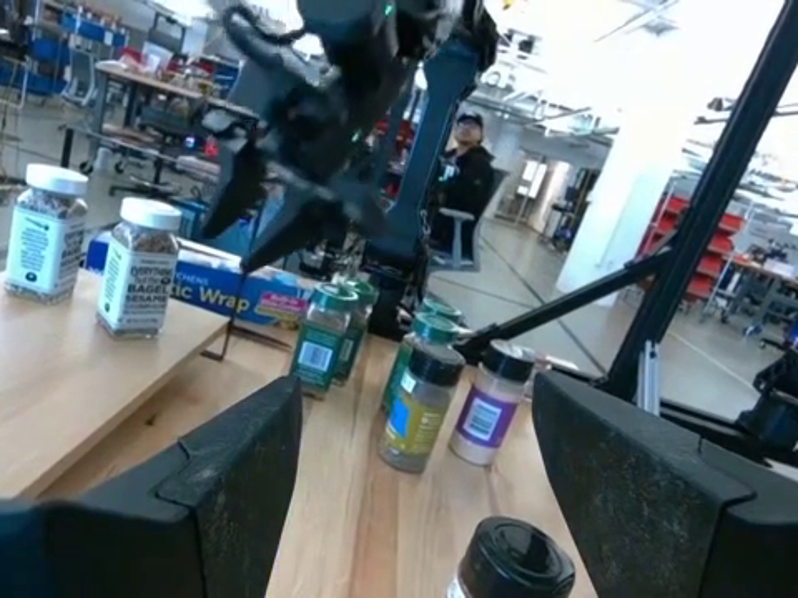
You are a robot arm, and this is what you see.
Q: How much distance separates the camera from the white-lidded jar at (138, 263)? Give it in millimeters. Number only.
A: 429
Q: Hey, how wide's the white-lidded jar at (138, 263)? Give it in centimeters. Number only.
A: 5.5
